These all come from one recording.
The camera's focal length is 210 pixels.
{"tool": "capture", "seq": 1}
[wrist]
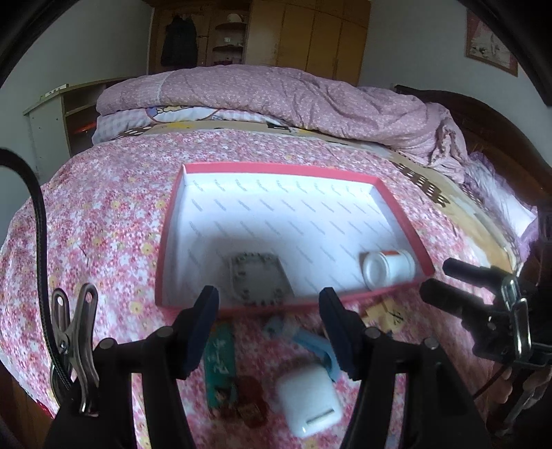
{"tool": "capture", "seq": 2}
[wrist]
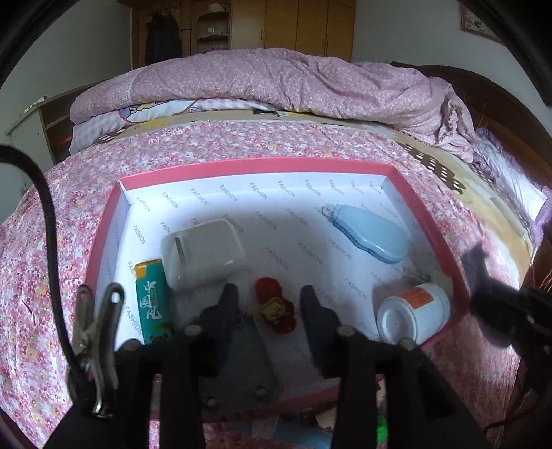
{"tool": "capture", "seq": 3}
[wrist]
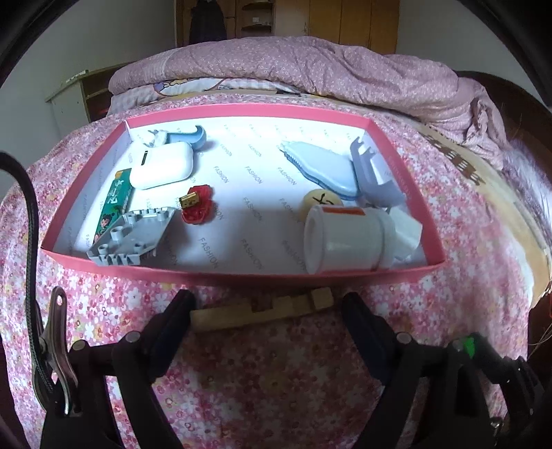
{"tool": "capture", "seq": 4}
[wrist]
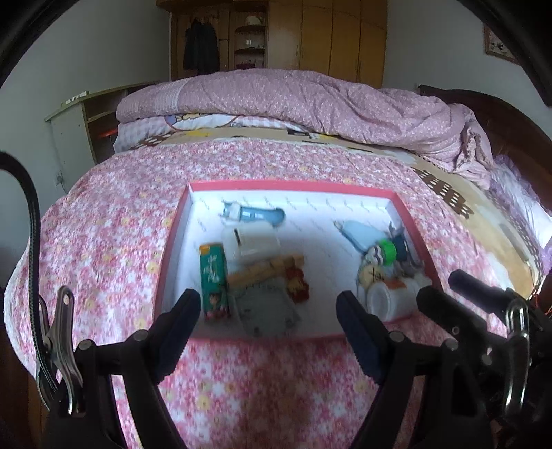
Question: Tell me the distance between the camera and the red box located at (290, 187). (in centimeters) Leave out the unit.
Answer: 25.5

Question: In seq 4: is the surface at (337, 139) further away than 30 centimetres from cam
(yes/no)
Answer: yes

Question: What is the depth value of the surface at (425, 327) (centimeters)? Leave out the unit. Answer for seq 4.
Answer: 17.1

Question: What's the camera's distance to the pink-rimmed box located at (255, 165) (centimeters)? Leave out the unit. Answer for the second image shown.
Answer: 17.8

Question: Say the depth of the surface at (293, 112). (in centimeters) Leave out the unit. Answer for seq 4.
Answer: 61.3

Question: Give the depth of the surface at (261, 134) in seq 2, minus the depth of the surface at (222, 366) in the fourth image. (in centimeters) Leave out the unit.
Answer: 20.2

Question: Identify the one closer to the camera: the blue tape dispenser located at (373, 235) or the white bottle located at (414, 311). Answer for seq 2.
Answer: white bottle

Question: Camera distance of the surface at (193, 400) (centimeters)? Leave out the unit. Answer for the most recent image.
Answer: 12.7

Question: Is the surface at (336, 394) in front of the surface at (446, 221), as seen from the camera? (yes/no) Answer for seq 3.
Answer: yes

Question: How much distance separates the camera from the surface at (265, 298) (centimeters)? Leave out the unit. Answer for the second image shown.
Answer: 12.9

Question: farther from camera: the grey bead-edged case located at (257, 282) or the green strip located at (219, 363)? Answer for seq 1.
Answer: grey bead-edged case

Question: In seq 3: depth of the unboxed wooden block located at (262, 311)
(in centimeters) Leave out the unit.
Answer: 10.6

